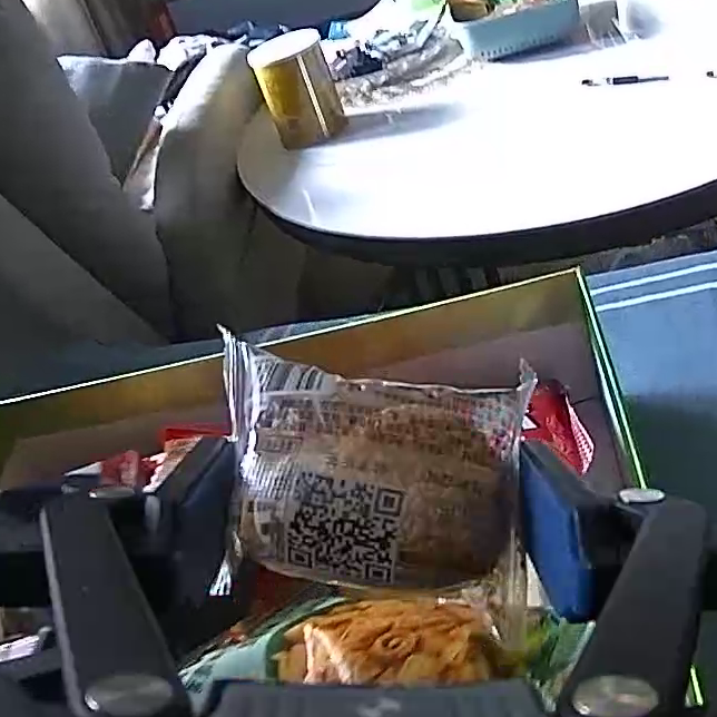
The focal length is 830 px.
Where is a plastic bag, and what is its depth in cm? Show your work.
Pixel: (366, 484)
Edge pixels: (355, 586), (378, 381)
Span in the image = √((378 − 355)² + (586 − 381)²) = 206 px
Actual span ≈ 3.3 cm
Depth = focal length × actual span / span in the image = 830 × 3.3 / 206 = 13.3 cm
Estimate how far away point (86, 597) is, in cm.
7.1
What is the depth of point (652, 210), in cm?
63.3
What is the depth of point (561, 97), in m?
0.839
